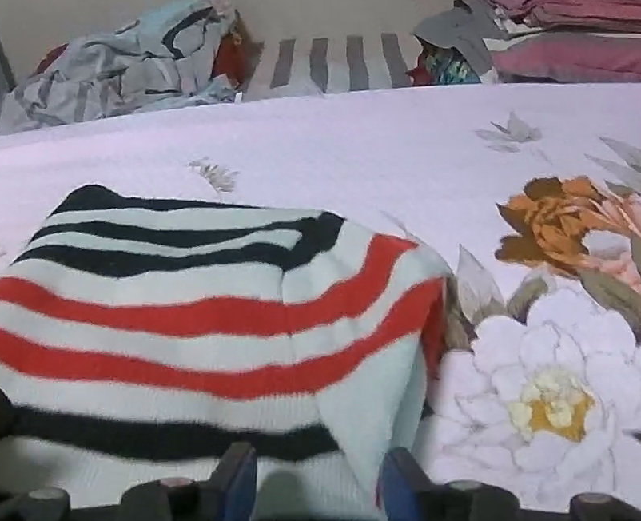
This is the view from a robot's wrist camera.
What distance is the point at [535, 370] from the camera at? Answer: about 26 centimetres
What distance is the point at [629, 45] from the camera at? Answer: about 86 centimetres
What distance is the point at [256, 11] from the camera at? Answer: about 177 centimetres
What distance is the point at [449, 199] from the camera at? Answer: about 38 centimetres
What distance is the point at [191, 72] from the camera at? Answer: about 140 centimetres
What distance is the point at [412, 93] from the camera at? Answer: about 53 centimetres
